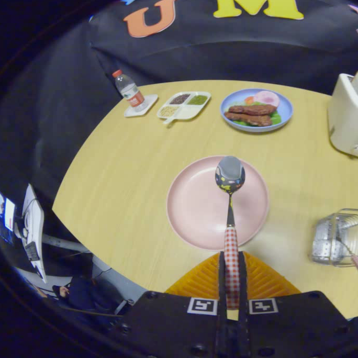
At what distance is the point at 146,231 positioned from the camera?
0.35 meters

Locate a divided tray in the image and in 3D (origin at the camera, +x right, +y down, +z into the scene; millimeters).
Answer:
(184, 105), at (0, -265, 490)

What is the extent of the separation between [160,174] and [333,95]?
0.53 meters

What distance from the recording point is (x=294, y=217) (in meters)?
0.25

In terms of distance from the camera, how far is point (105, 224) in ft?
1.31

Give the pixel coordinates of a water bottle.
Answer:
(129, 90)

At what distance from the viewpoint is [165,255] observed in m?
0.31

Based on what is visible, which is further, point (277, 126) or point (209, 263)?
point (277, 126)

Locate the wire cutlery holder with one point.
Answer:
[344, 236]

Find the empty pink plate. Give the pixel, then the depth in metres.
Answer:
(190, 210), 0.328 metres

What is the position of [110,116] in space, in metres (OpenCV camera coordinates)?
(-0.349, -0.317, 0.688)

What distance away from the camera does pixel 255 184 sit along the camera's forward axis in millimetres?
300

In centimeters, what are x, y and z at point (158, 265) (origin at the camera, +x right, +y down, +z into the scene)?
(-5.7, 19.6, 30.3)

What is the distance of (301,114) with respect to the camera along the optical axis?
1.178 ft

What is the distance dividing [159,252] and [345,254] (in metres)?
0.36

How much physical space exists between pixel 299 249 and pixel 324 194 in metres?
0.14

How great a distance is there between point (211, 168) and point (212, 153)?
0.05 metres

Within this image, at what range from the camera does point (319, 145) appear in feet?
0.97

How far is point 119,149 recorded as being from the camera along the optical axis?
1.701 feet

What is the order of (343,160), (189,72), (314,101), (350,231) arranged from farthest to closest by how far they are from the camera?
(189,72) → (314,101) → (343,160) → (350,231)
